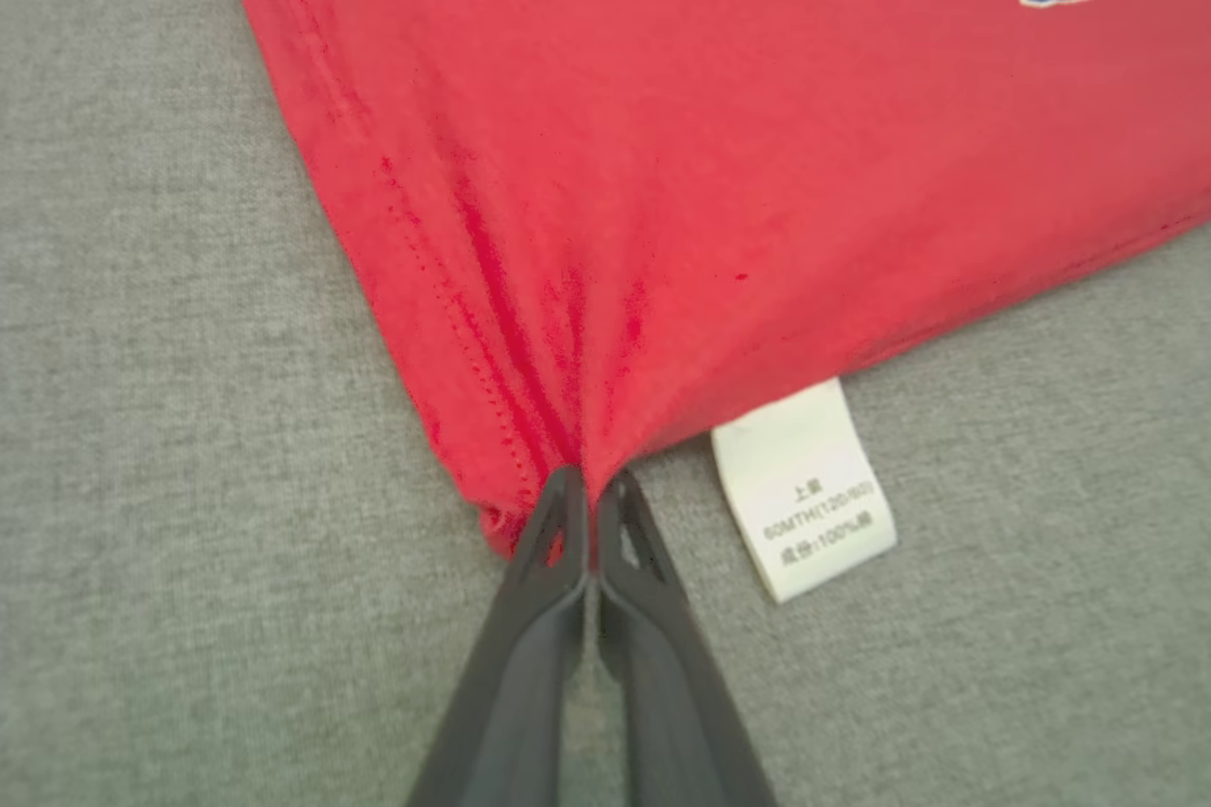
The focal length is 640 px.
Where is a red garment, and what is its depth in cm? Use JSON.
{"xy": [680, 199], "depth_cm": 13.1}
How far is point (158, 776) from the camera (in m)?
0.085
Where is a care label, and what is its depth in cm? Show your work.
Location: (814, 517)
Edges: (769, 404), (836, 574)
Size in pixels = √((836 - 769)² + (574 - 404)²) = 183 px
Physical size ≈ 3.1 cm
Depth = focal length · physical size / size in pixels = 640 · 3.1 / 183 = 10.8 cm
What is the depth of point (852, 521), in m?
0.108
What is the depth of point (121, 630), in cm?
9.0
